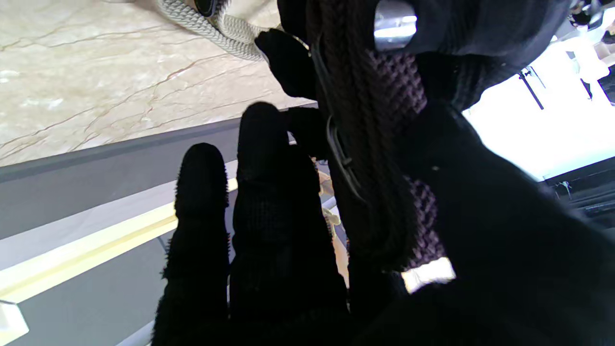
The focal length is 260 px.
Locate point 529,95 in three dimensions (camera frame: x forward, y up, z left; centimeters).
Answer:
(318.6, 94.9, -272.6)

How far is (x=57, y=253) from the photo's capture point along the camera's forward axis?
0.286m

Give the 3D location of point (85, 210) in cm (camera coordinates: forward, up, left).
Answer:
(32.0, -4.6, 27.3)

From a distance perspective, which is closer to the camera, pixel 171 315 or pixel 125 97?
pixel 171 315

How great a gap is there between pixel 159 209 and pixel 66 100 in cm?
16.8

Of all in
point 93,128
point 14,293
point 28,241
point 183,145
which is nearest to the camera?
point 14,293

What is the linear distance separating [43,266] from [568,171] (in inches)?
189.08

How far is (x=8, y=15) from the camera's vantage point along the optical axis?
0.538ft

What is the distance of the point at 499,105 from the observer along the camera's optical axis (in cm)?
330.7

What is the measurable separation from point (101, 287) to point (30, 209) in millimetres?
119

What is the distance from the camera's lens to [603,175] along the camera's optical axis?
3.183 m

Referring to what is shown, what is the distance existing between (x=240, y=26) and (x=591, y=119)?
4487 mm

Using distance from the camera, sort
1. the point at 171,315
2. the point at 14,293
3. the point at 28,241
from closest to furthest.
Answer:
the point at 171,315, the point at 14,293, the point at 28,241

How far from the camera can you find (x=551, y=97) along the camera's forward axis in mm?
3120

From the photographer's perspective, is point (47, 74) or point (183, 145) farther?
point (183, 145)

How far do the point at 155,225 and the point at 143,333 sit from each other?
0.127 meters

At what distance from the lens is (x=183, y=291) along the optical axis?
88 millimetres

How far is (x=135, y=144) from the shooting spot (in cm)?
39.3

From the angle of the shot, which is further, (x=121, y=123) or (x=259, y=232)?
(x=121, y=123)

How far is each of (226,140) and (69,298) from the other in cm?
30.9

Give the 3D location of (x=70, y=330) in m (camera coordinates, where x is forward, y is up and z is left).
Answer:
(0.260, -0.159, 0.240)

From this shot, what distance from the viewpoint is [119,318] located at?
28.5 cm

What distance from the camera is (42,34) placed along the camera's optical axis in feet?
0.612
